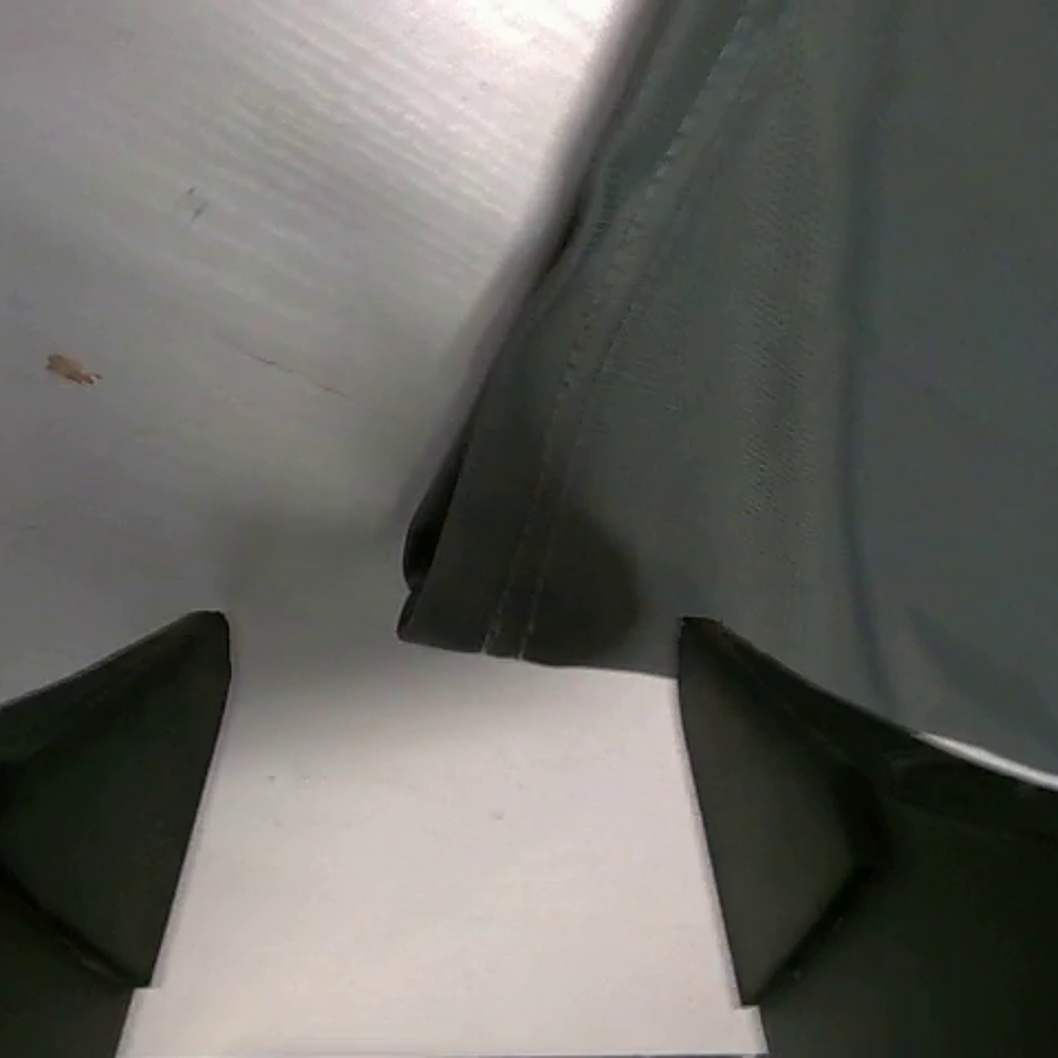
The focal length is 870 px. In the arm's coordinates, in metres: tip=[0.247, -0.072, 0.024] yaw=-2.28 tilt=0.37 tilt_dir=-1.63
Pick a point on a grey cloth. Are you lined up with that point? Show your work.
Grey cloth: pixel (840, 391)
Going straight down, the gripper lands at: (430, 587)
Gap right in the image ≈ 0.076 m
Gap up in the image ≈ 0.031 m
Image right, in the arm's axes = (cos(yaw), sin(yaw)) = (cos(-2.28), sin(-2.28)) = (-0.651, -0.759)
Image up, in the arm's axes = (-sin(yaw), cos(yaw)) = (0.759, -0.651)
Move = gap right × image right + gap up × image up = 0.076 × (-0.651, -0.759) + 0.031 × (0.759, -0.651) = (-0.026, -0.078) m
New position = tip + move = (0.247, -0.072) + (-0.026, -0.078) = (0.221, -0.150) m
Distance to move = √((-0.026)² + (-0.078)²) = 0.082 m
Lined up (within 0.02 m)? 0.082 ≥ 0.02, so no
